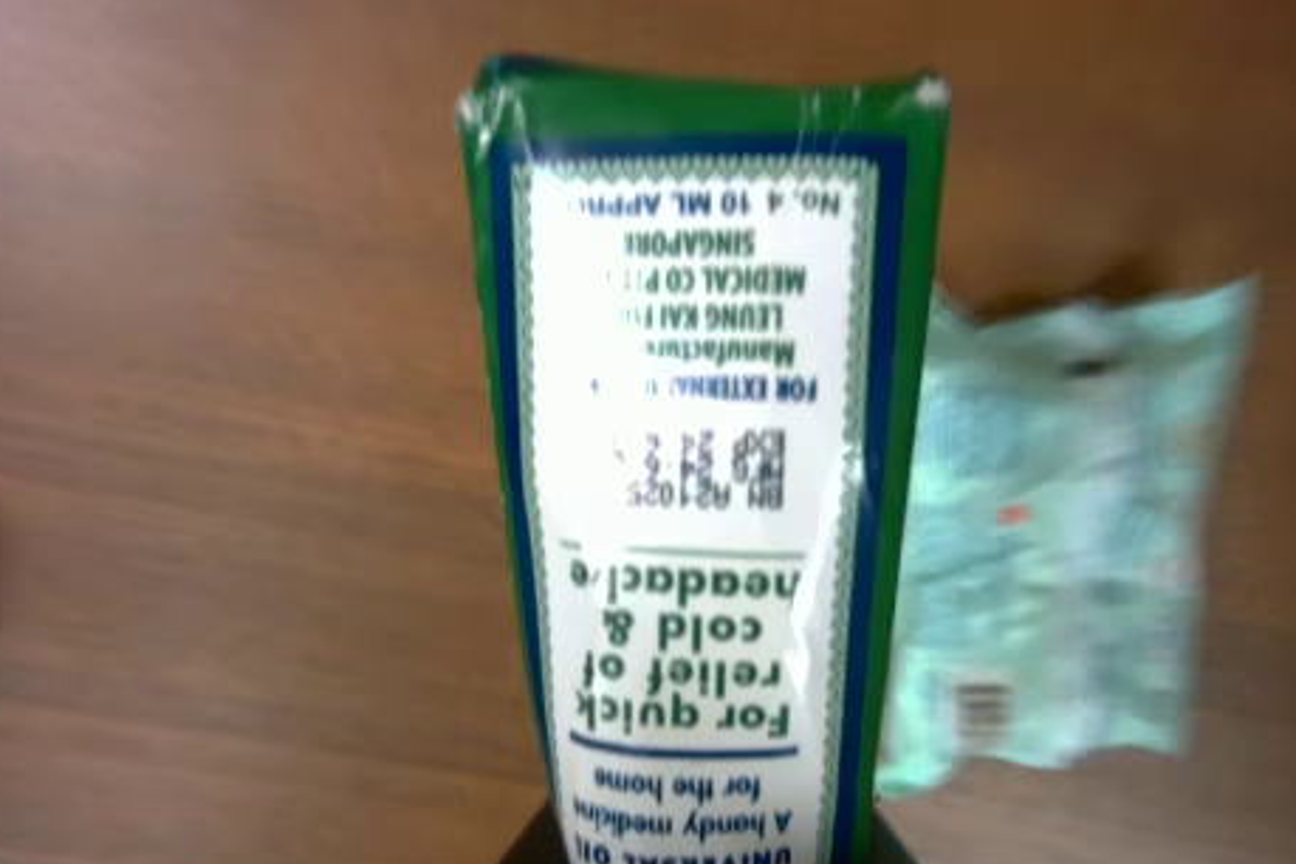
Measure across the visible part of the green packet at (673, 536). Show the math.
Physical size ≈ 2.7 cm
Endpoints: (509, 529), (898, 547)
Size in pixels = √((898 - 509)² + (547 - 529)²) = 389 px
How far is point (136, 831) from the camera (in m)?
0.253
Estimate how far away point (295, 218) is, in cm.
20.6
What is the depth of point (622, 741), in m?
0.065
